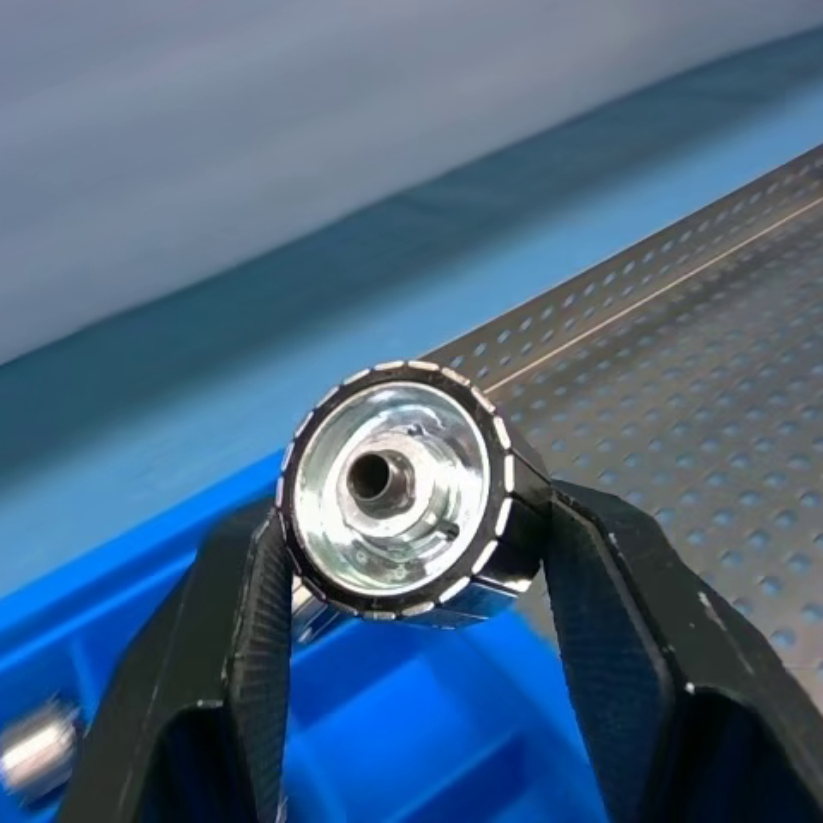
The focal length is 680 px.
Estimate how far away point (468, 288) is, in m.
0.48
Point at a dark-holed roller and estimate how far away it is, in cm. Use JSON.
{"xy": [417, 501], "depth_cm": 10.1}
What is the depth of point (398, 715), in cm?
22.0
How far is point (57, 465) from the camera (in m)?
0.42
